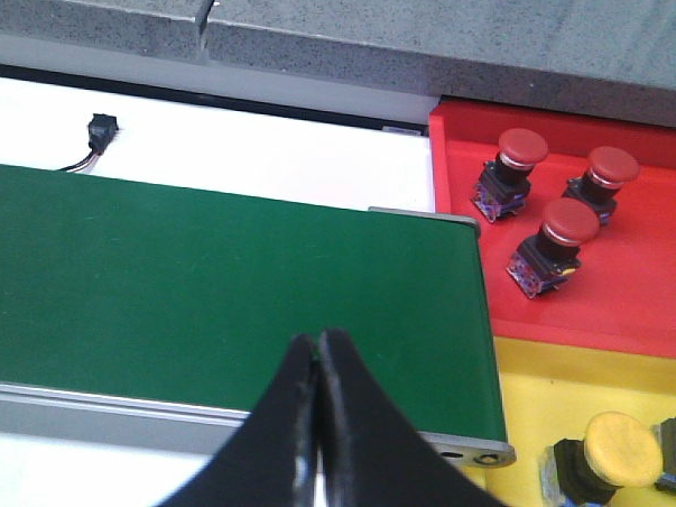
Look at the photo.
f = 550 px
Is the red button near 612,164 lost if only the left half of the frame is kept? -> yes
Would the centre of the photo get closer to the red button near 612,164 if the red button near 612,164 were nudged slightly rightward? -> no
